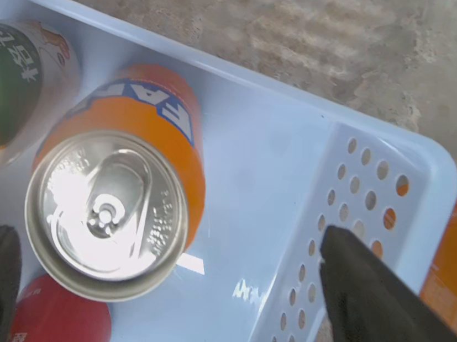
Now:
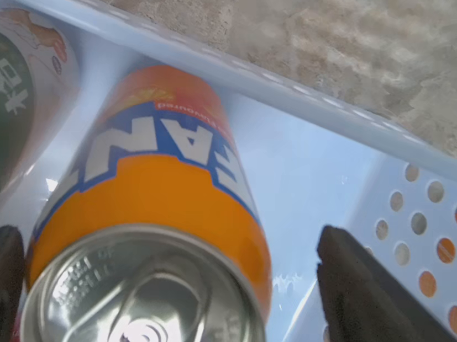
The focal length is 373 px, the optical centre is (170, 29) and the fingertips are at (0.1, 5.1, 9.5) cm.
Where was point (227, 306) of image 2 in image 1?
[163, 189]
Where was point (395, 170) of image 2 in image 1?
[341, 147]
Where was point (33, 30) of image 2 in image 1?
[43, 33]
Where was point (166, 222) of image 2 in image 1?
[123, 129]
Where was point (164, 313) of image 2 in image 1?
[122, 190]
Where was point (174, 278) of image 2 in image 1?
[128, 168]
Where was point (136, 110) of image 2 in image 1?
[114, 82]
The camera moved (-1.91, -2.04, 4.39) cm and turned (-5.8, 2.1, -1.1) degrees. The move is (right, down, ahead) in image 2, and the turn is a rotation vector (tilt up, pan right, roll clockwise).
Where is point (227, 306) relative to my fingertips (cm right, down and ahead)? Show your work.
In image 1: (163, 189)
Lens distortion: small
Without the rotation = (163, 189) rotated by (5.8, -2.1, 1.1) degrees = (147, 146)
Disparity in y = 146 − 306 = -160 px
Pixels from centre = 146 − 29 = 117 px
Depth = (focal length × move down − pixels from centre × move ahead) ÷ disparity = (373 × (-2.04) − 117 × 4.39) ÷ (-160) = (-760.92 − 513.63) ÷ (-160) = -1274.55 ÷ (-160) = 8.0 cm
Right of the camera ≈ 1.2 cm
Down from the camera ≈ 5.6 cm
From the fingertips = (right, down, depth) − fingertips = (1.2, 5.6, 8.0) − (0.1, 5.1, 9.5) = (1.1, 0.5, -1.5) cm
Between the fingers? yes
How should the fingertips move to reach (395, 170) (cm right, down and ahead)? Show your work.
In image 1: (341, 147)
Lens distortion: small
Without the rotation = (341, 147) rotated by (5.8, -2.1, 1.1) degrees = (319, 108)
Disparity in x = 319 − 395 = -76 px
Pixels from centre = 319 − 170 = 149 px
Depth = (focal length × move right − pixels from centre × move ahead) ÷ disparity = (373 × (-1.91) − 149 × 4.39) ÷ (-76) = (-712.43 − 654.11) ÷ (-76) = -1366.54 ÷ (-76) = 18.0 cm
Right of the camera ≈ 10.9 cm
Down from the camera ≈ 6.4 cm
From the fingertips = (right, down, depth) − fingertips = (10.9, 6.4, 18.0) − (0.1, 5.1, 9.5) = (10.8, 1.3, 8.5) cm
Between the fingers? no
